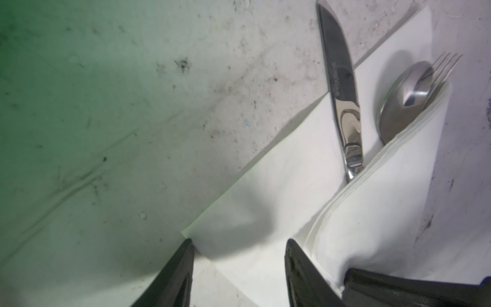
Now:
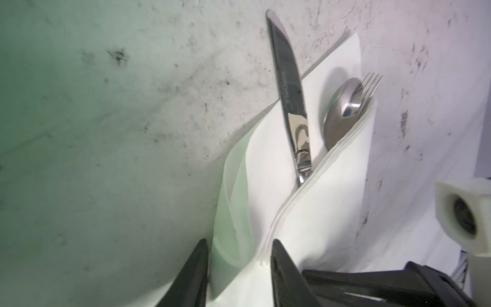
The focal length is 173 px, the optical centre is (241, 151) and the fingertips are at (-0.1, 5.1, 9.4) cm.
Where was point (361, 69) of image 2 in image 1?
[432, 50]
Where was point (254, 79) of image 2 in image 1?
[302, 73]
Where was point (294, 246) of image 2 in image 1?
[340, 243]
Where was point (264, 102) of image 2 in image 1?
[312, 96]
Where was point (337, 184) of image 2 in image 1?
[394, 182]
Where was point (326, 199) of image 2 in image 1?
[379, 197]
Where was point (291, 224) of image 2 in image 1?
[337, 220]
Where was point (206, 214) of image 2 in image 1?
[253, 204]
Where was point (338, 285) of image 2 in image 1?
[391, 289]
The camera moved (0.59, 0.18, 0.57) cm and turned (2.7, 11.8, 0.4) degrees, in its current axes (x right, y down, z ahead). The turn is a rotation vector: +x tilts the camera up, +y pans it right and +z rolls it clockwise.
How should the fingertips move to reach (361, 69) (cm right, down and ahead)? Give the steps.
Same point in image 1: (432, 50)
Lens distortion: small
Corrected for the turn = (432, 50) rotated by (-2.7, -11.8, -0.4) degrees = (363, 75)
Shift in y = 75 - 69 = 6 px, too small to triangulate
Depth by eye ≈ 14.3 cm
Right of the camera ≈ 10.0 cm
Down from the camera ≈ -6.3 cm
From the fingertips = (right, down, depth) - fingertips = (10.0, -6.3, 14.3) - (-0.1, 5.1, 9.4) = (10.1, -11.4, 4.9) cm
Between the fingers? no
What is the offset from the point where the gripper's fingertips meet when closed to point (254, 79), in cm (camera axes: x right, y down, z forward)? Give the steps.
Same point in image 1: (302, 73)
Lens distortion: small
Corrected for the turn = (302, 73) rotated by (-2.7, -11.8, -0.4) degrees = (263, 86)
Shift in x = 263 - 254 = 9 px, too small to triangulate
Depth by eye ≈ 9.9 cm
Right of the camera ≈ 0.8 cm
Down from the camera ≈ -3.8 cm
From the fingertips = (right, down, depth) - fingertips = (0.8, -3.8, 9.9) - (-0.1, 5.1, 9.4) = (0.9, -8.9, 0.5) cm
Between the fingers? no
